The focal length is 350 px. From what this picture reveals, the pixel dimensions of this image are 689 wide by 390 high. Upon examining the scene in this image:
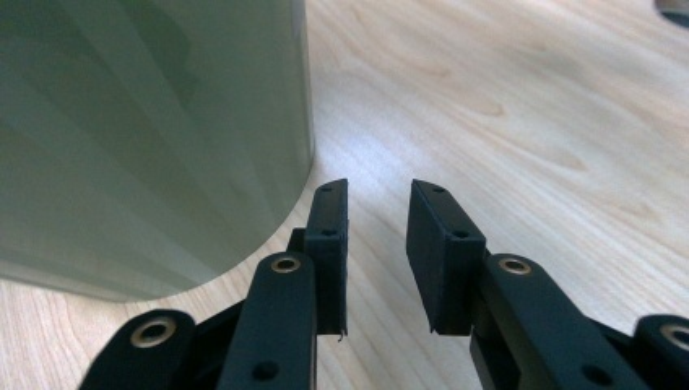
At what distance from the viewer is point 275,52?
0.357 feet

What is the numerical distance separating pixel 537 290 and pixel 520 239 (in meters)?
0.110

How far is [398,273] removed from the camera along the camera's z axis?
0.514ft

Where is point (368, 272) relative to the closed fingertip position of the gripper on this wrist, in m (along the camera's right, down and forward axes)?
(0.002, 0.028, 0.046)

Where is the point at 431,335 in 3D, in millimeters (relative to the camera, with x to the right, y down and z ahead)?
(36, 57, 143)

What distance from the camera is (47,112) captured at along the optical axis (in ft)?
0.223

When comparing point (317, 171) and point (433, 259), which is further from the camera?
point (317, 171)

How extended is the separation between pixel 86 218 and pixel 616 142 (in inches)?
9.19

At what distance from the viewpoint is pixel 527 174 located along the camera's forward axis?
17.8 centimetres

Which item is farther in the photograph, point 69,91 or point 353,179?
point 353,179

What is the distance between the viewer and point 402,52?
232 millimetres

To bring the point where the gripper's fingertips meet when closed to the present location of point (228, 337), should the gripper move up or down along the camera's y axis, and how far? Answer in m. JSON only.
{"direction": "down", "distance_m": 0.020}

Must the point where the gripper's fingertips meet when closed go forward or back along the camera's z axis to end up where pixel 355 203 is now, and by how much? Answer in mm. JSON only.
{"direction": "forward", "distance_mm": 64}

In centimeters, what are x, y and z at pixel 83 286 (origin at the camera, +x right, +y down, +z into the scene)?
(-9.5, 3.4, 12.7)

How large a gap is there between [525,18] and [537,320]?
0.830ft

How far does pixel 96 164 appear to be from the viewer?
82mm

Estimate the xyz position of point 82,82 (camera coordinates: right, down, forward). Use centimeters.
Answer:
(-5.1, -2.2, 6.8)

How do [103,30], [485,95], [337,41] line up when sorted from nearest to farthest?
[103,30], [485,95], [337,41]

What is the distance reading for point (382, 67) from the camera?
0.740ft

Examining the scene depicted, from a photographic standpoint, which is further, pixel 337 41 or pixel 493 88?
pixel 337 41

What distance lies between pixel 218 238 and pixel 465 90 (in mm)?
162

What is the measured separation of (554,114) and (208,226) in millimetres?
190

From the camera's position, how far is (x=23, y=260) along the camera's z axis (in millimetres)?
99

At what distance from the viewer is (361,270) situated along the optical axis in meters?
0.159

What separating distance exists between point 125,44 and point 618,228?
197mm

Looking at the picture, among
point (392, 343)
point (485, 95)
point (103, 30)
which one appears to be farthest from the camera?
point (485, 95)

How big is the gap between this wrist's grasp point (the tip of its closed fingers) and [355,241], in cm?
5.6
